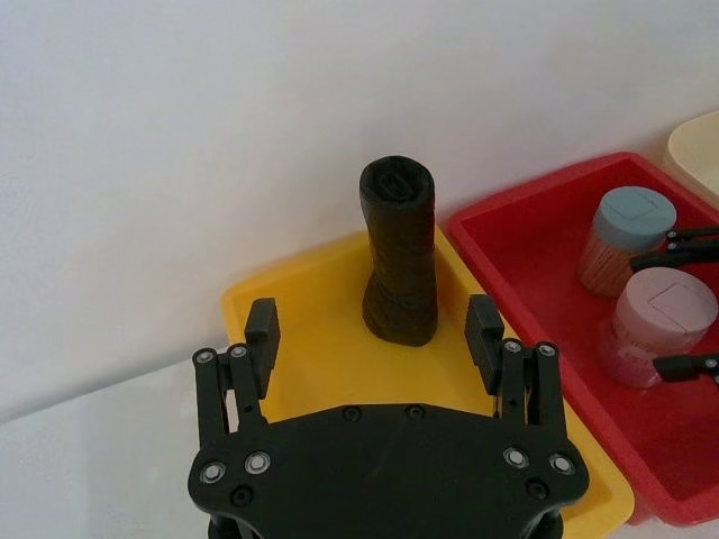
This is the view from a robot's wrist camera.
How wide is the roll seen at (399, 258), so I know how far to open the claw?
Close to 4.0 centimetres.
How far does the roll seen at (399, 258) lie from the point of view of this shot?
27.8 centimetres, roughly.
